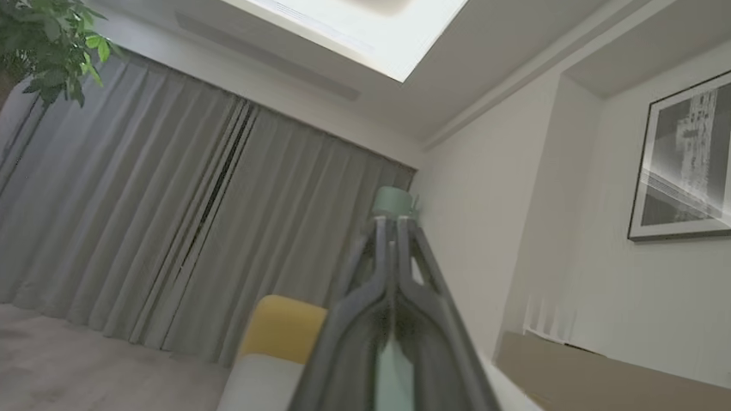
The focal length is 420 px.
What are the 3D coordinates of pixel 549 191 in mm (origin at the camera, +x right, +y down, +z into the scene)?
(850, -64, 1894)

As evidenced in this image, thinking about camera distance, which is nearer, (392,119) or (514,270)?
(514,270)

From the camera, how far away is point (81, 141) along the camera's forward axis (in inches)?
126.39

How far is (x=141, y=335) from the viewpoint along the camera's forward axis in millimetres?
3104

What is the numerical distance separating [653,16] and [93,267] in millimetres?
3673

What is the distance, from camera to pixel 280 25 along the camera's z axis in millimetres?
2884

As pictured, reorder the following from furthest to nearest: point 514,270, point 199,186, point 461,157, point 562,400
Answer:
1. point 199,186
2. point 461,157
3. point 514,270
4. point 562,400

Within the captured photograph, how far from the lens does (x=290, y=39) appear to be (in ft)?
9.966

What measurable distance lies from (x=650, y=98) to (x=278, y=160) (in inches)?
105.60

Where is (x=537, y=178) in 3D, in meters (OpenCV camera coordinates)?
(0.792, -0.127, 1.889)

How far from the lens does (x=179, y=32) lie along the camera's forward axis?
3441mm

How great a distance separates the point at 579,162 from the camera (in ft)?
6.439

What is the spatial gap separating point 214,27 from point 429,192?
208.1 cm

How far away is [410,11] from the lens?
8.106 feet

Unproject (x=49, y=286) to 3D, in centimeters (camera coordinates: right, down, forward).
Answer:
(-222.5, 57.0, 301.8)

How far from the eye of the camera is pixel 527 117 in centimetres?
217.6

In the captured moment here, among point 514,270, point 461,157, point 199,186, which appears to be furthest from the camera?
point 199,186

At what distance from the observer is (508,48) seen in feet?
7.699

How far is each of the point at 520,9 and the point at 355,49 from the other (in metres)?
1.208

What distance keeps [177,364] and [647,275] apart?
9.236ft

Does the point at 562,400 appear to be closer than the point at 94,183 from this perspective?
Yes

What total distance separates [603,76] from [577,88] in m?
0.132

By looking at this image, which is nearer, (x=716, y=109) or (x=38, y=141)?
(x=716, y=109)
